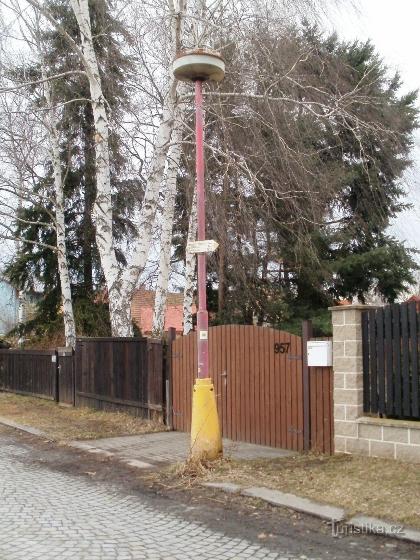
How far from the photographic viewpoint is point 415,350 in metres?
6.95

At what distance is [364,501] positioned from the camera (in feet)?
18.3

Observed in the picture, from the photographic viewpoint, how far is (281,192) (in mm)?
12519

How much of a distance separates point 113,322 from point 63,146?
30.9 feet

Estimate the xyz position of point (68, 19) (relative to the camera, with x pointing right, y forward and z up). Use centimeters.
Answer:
(-465, 1875, 859)

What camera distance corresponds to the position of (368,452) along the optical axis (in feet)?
23.8

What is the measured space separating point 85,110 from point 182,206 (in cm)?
526

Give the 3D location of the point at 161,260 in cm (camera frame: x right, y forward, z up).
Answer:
(-124, 1442, 49)

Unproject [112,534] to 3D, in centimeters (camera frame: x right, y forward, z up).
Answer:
(-88, 509, -229)

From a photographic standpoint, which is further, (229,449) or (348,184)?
(348,184)

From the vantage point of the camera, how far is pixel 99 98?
13594mm

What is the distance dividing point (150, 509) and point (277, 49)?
9.32 metres

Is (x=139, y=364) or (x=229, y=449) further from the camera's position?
(x=139, y=364)

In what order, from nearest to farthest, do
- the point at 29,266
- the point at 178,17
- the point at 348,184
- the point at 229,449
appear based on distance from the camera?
the point at 229,449 < the point at 178,17 < the point at 348,184 < the point at 29,266

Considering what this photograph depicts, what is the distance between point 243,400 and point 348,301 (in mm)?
11787

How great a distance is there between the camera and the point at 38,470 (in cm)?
793

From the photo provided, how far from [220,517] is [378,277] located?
45.1 feet

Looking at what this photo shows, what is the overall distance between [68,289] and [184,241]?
4.31 meters

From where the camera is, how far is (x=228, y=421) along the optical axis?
373 inches

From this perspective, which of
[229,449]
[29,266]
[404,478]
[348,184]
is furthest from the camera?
[29,266]

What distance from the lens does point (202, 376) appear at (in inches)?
296

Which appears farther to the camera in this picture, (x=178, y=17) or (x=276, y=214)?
(x=276, y=214)

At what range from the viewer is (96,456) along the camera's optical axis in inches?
343
